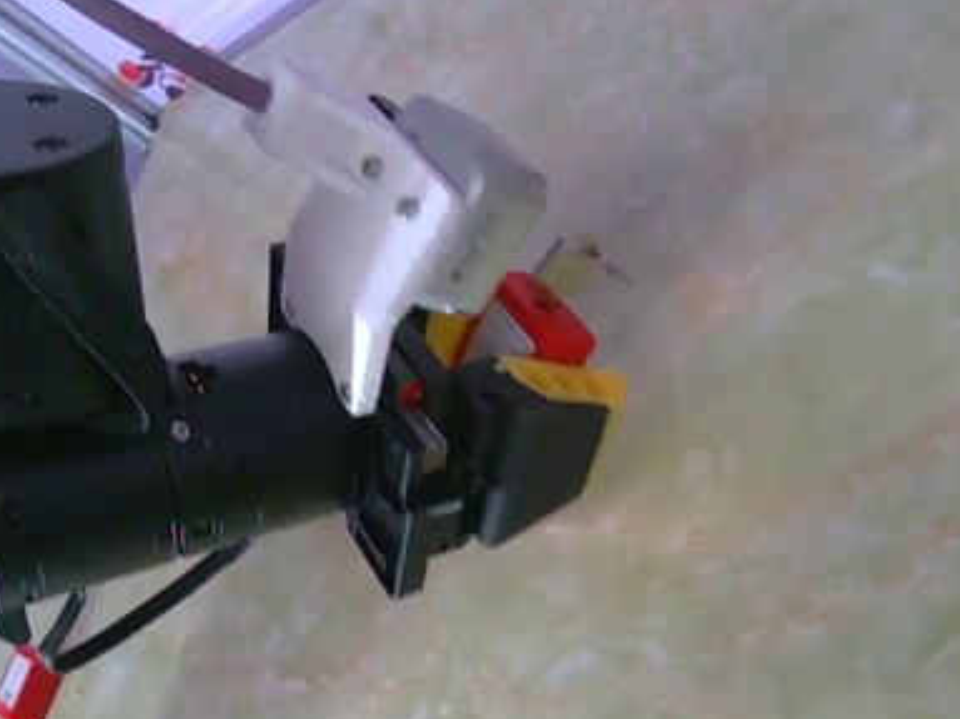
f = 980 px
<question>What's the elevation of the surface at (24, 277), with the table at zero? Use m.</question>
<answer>approximately 0.218 m</answer>
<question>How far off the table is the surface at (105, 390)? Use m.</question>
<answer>approximately 0.187 m</answer>
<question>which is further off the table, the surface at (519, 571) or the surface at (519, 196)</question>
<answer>the surface at (519, 196)</answer>
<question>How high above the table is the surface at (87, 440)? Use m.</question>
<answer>approximately 0.181 m</answer>
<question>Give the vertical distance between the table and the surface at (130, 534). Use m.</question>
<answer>approximately 0.162 m</answer>
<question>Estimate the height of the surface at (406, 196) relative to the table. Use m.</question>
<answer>approximately 0.154 m</answer>
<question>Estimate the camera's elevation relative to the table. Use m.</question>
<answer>approximately 0.273 m</answer>
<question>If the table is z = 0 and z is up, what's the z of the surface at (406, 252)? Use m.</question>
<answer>approximately 0.148 m</answer>
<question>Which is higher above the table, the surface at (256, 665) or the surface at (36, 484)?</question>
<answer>the surface at (36, 484)</answer>
